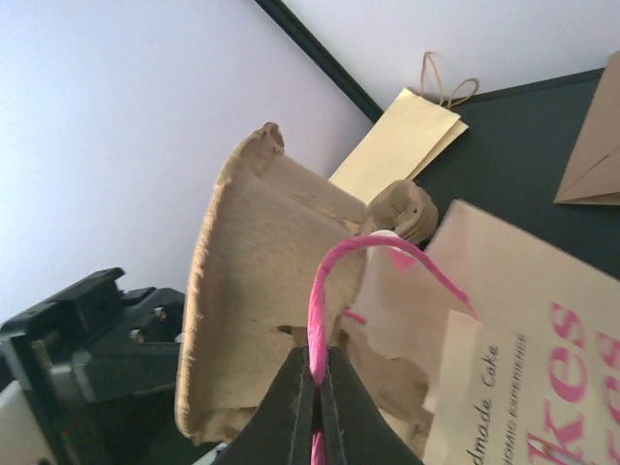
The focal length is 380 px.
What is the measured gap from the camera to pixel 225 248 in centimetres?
9.0

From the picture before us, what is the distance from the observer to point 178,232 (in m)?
0.756

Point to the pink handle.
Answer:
(312,310)

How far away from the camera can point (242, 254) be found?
9.3cm

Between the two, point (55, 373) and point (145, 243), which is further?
point (145, 243)

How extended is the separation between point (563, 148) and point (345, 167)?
1.451 feet

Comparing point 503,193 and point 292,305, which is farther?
point 503,193

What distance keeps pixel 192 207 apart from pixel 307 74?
405mm

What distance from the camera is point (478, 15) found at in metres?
0.600

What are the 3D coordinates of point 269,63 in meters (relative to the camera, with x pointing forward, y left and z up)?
(0.817, 0.079, 0.368)

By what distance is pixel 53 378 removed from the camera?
0.143 metres

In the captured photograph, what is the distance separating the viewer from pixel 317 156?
0.910m

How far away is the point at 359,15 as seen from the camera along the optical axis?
0.720m

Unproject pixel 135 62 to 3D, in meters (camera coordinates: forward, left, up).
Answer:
(0.681, 0.310, 0.310)

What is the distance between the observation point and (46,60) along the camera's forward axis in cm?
61.4

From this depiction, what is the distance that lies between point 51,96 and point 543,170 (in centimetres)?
78.1

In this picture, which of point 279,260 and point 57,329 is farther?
point 57,329

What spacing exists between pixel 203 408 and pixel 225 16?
2.693 ft
